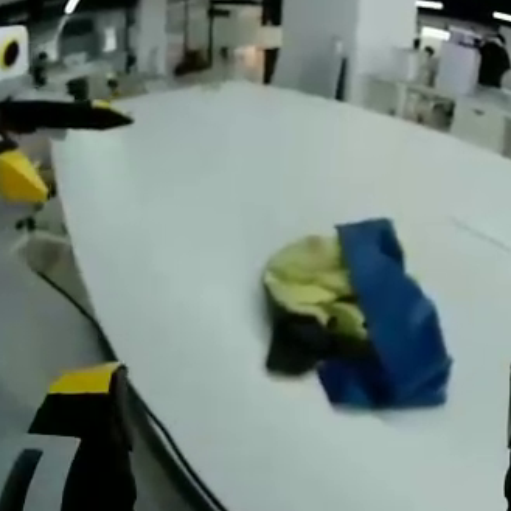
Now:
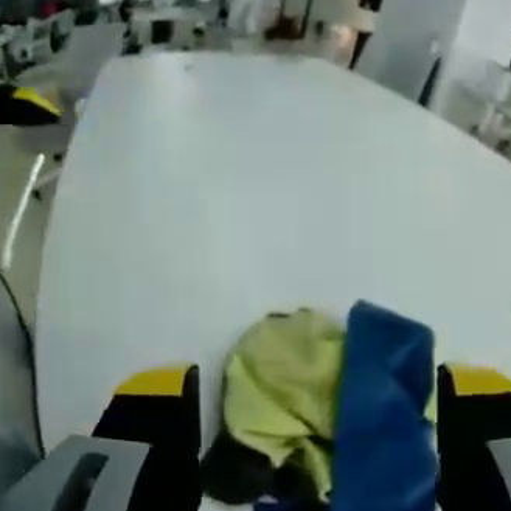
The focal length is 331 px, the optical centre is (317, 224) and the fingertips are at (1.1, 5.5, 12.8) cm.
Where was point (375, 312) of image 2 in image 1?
[349, 224]
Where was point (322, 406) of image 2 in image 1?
[339, 274]
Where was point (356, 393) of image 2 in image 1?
[357, 258]
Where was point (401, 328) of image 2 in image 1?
[370, 223]
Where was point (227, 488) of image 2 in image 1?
[296, 356]
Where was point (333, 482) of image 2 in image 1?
[364, 316]
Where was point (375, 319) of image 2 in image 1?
[351, 225]
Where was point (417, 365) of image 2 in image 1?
[388, 241]
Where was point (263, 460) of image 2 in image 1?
[314, 322]
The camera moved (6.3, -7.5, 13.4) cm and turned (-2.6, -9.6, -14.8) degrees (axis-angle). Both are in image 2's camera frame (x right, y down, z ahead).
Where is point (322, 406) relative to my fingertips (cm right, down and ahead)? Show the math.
In image 1: (339, 274)
Lens distortion: too large to triangulate
Depth by eye ≈ 20.2 cm
Right of the camera ≈ 0.3 cm
Down from the camera ≈ 12.5 cm
Offset = (right, down, depth) - fingertips = (0.3, 12.5, 20.2) - (1.1, 5.5, 12.8) = (-0.8, 7.0, 7.4) cm
If I closed now, would that point be between the fingertips? no
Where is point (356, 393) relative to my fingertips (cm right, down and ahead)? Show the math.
In image 1: (357, 258)
Lens distortion: too large to triangulate
Depth by eye ≈ 19.6 cm
Right of the camera ≈ 2.5 cm
Down from the camera ≈ 11.1 cm
Offset = (right, down, depth) - fingertips = (2.5, 11.1, 19.6) - (1.1, 5.5, 12.8) = (1.4, 5.6, 6.8) cm
If I closed now, would that point be between the fingertips? no
